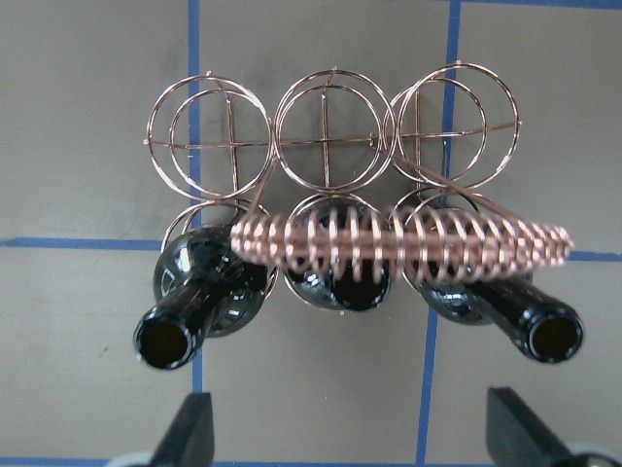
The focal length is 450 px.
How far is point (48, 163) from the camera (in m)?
0.423
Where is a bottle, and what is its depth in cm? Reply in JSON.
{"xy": [208, 292], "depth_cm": 22.3}
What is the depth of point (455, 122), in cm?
42.7
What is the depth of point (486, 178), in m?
0.422
